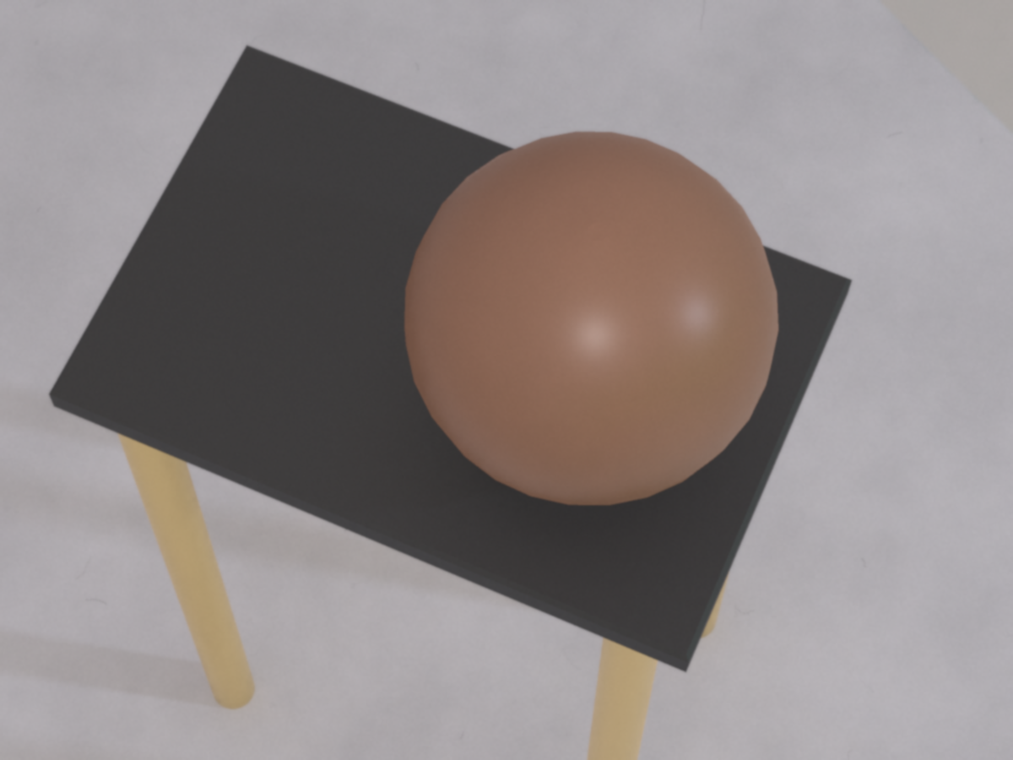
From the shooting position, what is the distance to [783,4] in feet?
2.425

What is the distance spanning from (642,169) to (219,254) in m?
0.102

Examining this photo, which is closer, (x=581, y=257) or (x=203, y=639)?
(x=581, y=257)

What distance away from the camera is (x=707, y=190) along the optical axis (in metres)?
0.418

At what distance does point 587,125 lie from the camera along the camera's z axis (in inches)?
28.40

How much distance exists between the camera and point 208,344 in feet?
1.535

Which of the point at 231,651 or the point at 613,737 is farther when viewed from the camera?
the point at 231,651

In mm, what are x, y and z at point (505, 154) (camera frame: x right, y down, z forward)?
(0, -40, 426)

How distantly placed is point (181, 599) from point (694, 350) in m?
0.205

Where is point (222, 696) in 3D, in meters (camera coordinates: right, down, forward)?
(-0.075, 0.083, 0.638)

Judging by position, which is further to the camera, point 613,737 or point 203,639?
point 203,639

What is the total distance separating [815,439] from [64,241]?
224mm

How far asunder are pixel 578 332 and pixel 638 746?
0.161m

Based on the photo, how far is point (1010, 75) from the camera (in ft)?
5.610

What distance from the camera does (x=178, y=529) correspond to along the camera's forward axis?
524 mm

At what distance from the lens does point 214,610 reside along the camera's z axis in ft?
1.890

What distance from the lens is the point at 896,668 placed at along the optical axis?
0.653 m
